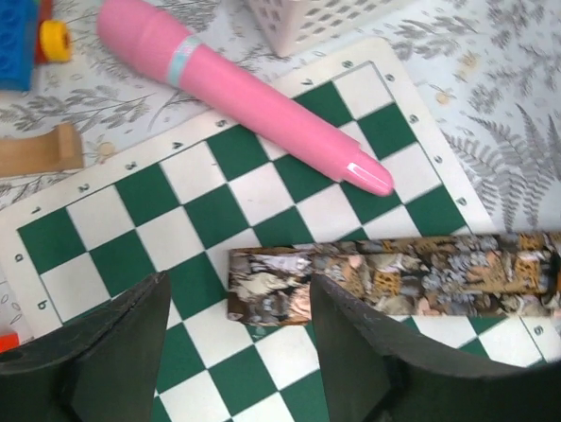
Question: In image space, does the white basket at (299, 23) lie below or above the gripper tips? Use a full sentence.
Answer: The white basket at (299, 23) appears above the gripper tips in the shot.

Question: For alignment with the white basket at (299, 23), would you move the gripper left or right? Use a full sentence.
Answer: With respect to the fingers, the white basket at (299, 23) is located on the right.

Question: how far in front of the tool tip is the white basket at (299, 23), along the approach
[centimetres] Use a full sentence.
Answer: The approach-axis offset between the TCP and the white basket at (299, 23) is 20.0 cm.

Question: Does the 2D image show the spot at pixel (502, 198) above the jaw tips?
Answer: Yes.

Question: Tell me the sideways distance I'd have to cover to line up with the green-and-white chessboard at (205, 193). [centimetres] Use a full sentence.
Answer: The sideways correction needed to align the end effector with the green-and-white chessboard at (205, 193) is 2.5 cm left.

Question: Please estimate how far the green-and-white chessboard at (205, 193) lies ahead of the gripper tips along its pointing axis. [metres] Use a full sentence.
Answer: Looking down the gripper's axis, the fingertips are behind the green-and-white chessboard at (205, 193) by 0.131 m.

